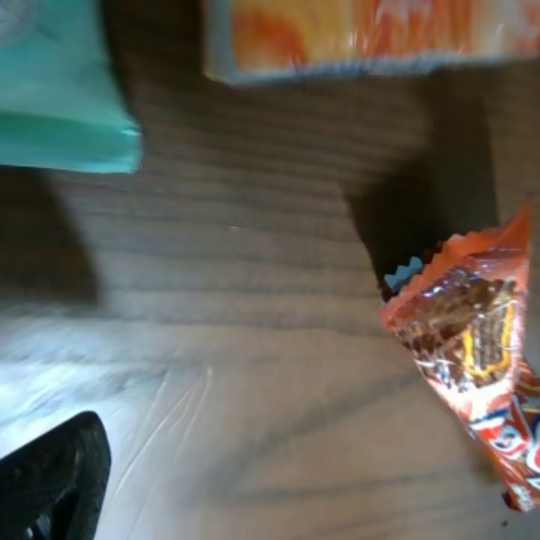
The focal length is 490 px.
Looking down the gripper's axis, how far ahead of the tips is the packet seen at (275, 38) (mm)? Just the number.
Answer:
23
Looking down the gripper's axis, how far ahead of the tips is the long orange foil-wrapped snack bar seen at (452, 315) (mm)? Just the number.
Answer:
47
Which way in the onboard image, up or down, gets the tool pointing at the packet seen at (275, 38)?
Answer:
up
